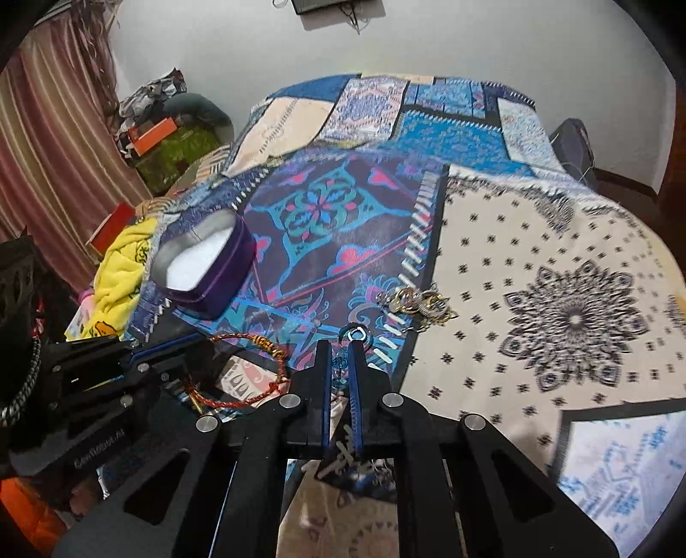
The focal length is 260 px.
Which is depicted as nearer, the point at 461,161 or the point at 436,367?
the point at 436,367

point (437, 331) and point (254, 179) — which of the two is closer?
point (437, 331)

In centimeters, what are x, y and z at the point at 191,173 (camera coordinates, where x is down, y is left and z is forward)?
(-50.0, 64.2, 99.7)

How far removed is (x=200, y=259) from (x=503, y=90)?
74.6cm

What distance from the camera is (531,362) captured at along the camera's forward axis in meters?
0.12

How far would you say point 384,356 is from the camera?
150 millimetres

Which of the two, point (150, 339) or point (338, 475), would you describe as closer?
point (338, 475)

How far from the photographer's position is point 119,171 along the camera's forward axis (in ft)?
4.00

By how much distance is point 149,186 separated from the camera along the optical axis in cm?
141.8

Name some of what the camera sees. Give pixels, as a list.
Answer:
- curtain (39, 150)
- silver ring (355, 334)
- blue-bead charm (341, 365)

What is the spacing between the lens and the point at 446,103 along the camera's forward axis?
1.517 ft

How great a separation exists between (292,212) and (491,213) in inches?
6.99

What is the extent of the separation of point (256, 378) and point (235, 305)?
6.5 cm

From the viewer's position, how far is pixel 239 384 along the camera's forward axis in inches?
6.03

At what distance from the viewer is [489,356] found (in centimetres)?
13.7

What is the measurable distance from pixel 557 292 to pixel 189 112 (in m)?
1.80

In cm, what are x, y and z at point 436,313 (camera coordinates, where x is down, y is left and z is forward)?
(1.9, -6.7, 16.6)

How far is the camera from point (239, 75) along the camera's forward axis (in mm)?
1141
